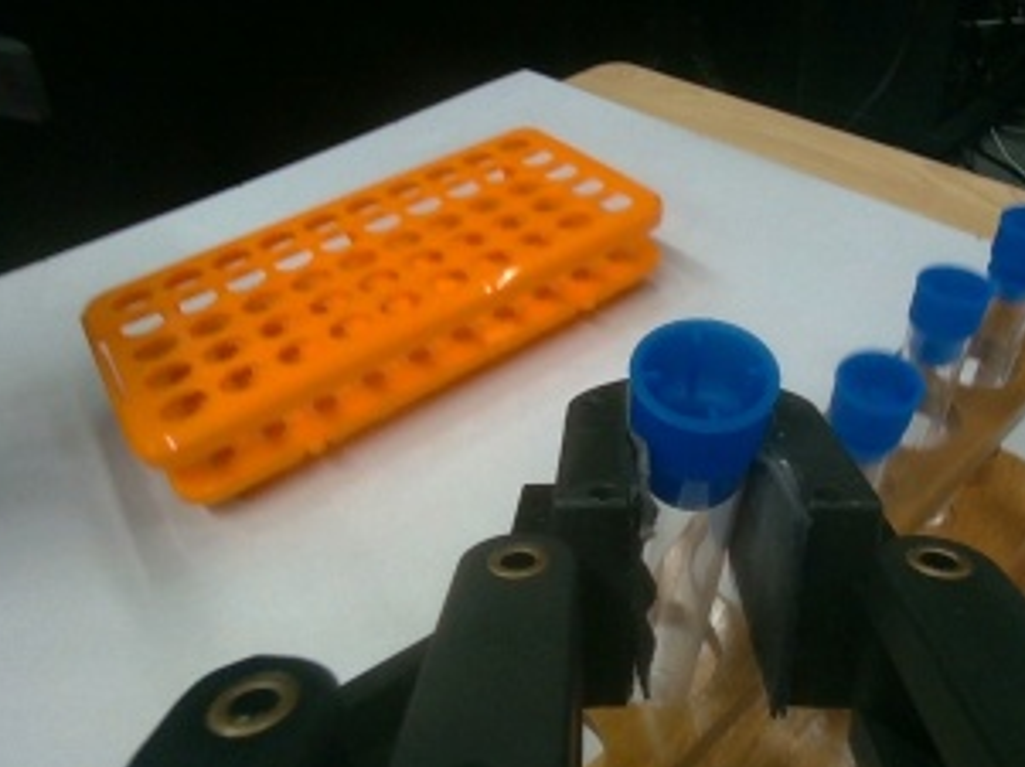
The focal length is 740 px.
the orange rack longest visible dimension: 0.24 metres
the blue cap near x=699, y=366 len: 0.02 metres
the orange rack camera range: 0.30 metres
estimated 3D distance, the orange rack near x=297, y=332 to the blue cap near x=699, y=366: 0.26 metres
